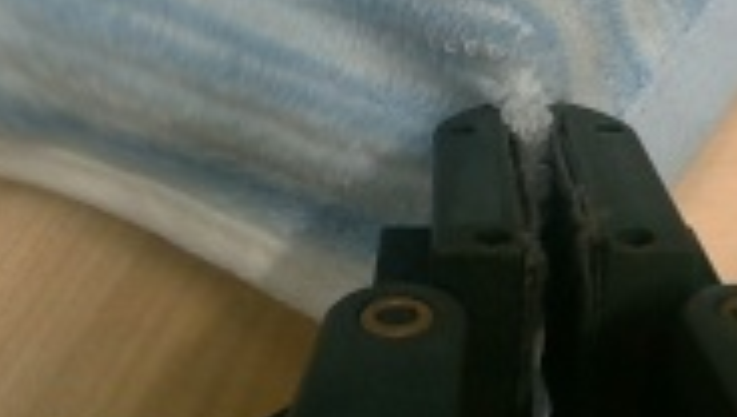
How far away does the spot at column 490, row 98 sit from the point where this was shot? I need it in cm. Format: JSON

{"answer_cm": 12.5}

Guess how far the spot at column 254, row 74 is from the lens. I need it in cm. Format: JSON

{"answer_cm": 12.4}

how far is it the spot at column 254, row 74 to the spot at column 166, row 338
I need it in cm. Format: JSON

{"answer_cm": 4.5}

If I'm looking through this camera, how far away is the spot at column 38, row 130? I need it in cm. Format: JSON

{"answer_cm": 12.6}

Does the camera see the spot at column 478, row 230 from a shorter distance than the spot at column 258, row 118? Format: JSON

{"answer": true}

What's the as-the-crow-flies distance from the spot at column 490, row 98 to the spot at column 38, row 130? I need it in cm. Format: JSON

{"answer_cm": 6.4}

